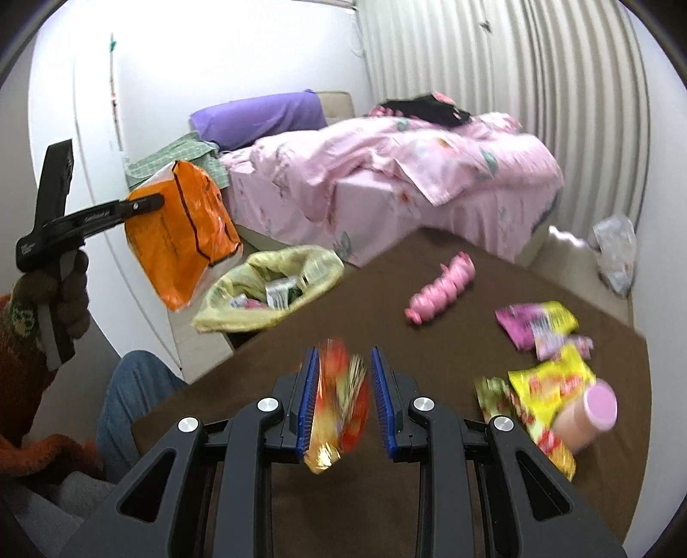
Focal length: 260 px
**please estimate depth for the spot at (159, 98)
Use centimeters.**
roughly 125.0 cm

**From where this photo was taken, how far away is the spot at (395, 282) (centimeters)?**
roughly 38.0 cm

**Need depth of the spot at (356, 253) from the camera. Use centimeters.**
roughly 77.6 cm

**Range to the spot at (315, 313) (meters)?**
roughly 0.340 m

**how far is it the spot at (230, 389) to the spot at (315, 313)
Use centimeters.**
roughly 14.5 cm

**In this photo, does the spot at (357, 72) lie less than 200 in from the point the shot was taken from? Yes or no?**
yes

